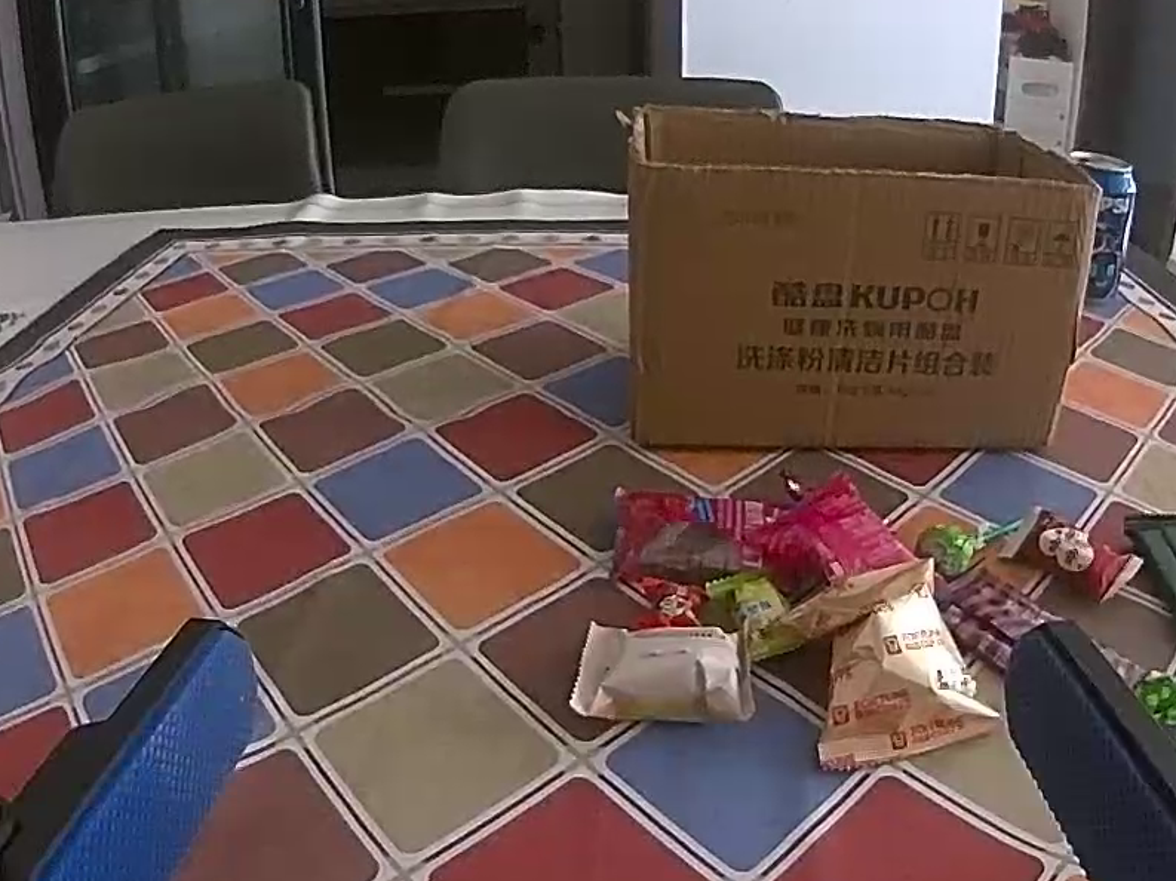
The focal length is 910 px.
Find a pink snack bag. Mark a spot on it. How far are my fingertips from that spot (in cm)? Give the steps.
Where the fingertips would meet: at (627, 605), depth ≈ 13.1 cm
Pink snack bag: at (826, 540), depth ≈ 35.4 cm
Forward = object depth − fingertip depth = 35.4 − 13.1 = 22.3 cm
Right of the fingertips ≈ 7.9 cm
Down from the fingertips ≈ 3.4 cm
Total distance = √(forward² + right² + down²) = √(22.3² + 7.9² + 3.4²) = 23.9 cm
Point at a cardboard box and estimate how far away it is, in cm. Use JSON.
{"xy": [834, 279], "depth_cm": 41.9}
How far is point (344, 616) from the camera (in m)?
0.356
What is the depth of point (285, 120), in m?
1.015
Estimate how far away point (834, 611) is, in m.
0.322
